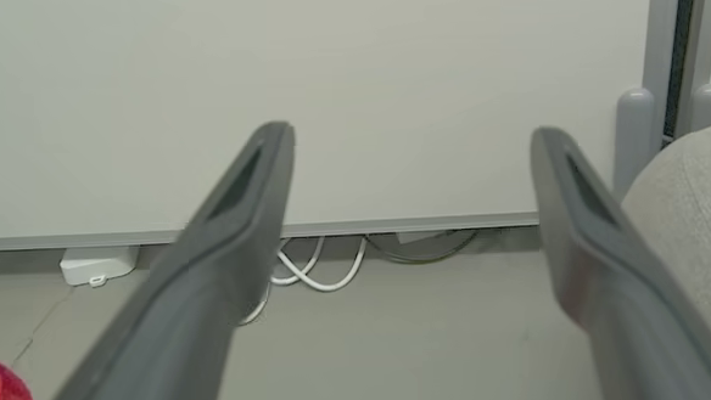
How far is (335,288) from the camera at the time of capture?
80.3 centimetres

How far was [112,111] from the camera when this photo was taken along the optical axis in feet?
2.374

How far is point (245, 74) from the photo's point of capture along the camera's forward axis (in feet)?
2.212

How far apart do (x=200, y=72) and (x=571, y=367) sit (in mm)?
521

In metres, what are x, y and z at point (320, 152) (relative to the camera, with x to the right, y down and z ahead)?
(-0.042, -0.057, 0.722)

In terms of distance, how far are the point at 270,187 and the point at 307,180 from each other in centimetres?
65.5

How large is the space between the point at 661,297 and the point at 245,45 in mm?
630

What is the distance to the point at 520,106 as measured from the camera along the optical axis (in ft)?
2.148

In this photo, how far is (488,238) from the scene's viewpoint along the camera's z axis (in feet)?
2.745

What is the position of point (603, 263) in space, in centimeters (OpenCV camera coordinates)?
(3.1, 0.8, 7.5)

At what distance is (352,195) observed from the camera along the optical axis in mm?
754

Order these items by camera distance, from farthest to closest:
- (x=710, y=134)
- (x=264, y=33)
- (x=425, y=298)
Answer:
(x=425, y=298)
(x=264, y=33)
(x=710, y=134)

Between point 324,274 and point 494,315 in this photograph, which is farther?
point 324,274

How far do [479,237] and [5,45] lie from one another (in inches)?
24.81

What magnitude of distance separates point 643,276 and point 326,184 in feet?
2.239

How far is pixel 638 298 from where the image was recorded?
0.231 feet

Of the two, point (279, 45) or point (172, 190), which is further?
point (172, 190)

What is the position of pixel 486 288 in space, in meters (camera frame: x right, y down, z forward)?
(0.164, 0.112, 0.763)

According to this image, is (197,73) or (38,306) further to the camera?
(38,306)

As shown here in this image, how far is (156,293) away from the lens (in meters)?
0.077

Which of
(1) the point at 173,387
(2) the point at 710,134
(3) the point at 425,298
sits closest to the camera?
(1) the point at 173,387

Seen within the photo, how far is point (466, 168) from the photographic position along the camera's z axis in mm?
713

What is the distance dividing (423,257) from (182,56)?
39.9cm
